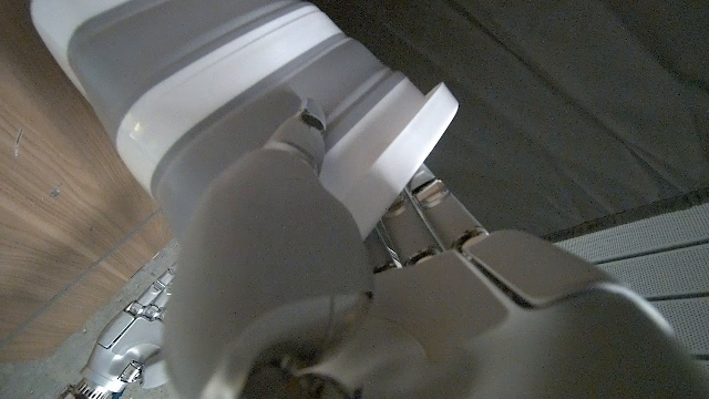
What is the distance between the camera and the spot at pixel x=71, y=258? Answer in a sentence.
From where the picture was taken, the spot at pixel x=71, y=258 is about 0.488 m away.
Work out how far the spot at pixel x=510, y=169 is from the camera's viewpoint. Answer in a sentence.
The camera is separated from the spot at pixel x=510, y=169 by 0.538 m.
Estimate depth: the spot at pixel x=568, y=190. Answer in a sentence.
The distance from the camera to the spot at pixel x=568, y=190 is 0.511 m.
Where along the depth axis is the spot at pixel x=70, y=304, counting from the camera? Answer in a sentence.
The z-distance from the camera to the spot at pixel x=70, y=304 is 0.567 m.
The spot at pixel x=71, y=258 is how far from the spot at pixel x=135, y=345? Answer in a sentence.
Measured point to point, the spot at pixel x=135, y=345 and the spot at pixel x=71, y=258 are 0.271 m apart.
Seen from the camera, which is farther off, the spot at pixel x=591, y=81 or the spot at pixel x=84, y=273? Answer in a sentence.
Of the spot at pixel x=591, y=81 and the spot at pixel x=84, y=273, the one sitting further away is the spot at pixel x=84, y=273.
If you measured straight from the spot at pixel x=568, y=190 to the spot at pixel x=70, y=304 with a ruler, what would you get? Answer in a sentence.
distance from the spot at pixel x=568, y=190 to the spot at pixel x=70, y=304 is roughly 1.123 m
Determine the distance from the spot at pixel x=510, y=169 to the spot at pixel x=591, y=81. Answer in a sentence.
The vector from the spot at pixel x=510, y=169 to the spot at pixel x=591, y=81 has a length of 0.190 m.
